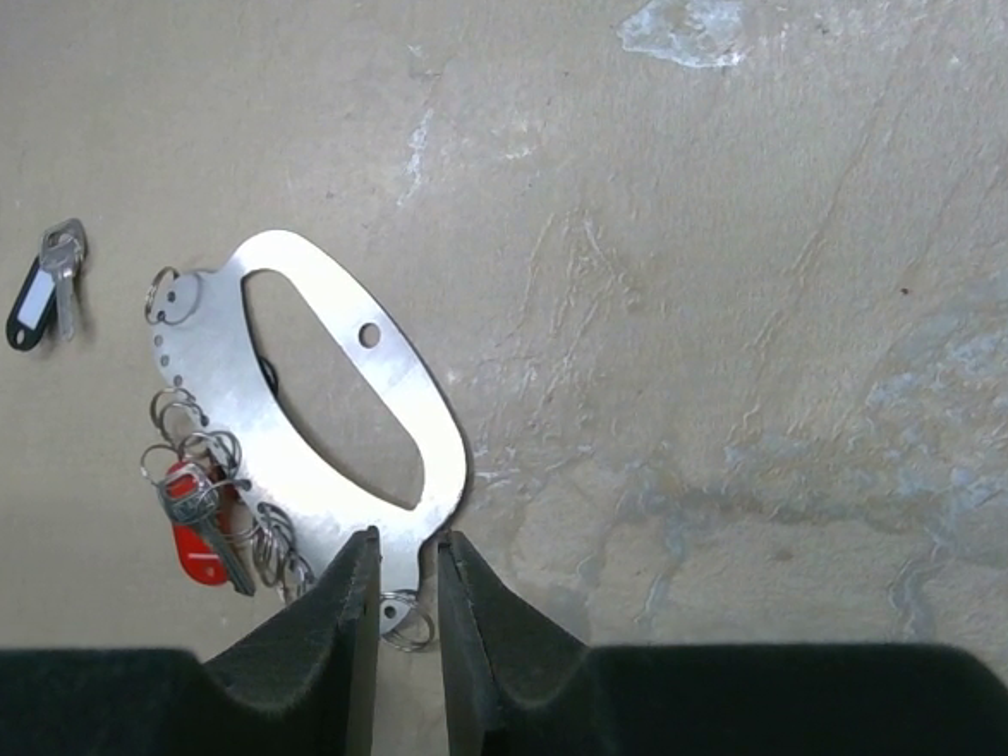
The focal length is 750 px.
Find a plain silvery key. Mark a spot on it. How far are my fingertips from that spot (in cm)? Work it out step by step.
Where the fingertips would meet: pixel (409, 544), depth ≈ 14.8 cm
Plain silvery key: pixel (64, 239), depth ≈ 31.4 cm
Ahead = object depth - fingertip depth = 31.4 - 14.8 = 16.6 cm
Right of the fingertips ≈ -14.8 cm
Down from the fingertips ≈ -9.9 cm
Distance = √(ahead² + right² + down²) = √(16.6² + (-14.8)² + (-9.9)²) = 24.3 cm
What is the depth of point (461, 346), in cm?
22.9
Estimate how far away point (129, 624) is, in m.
0.31
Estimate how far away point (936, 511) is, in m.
0.17
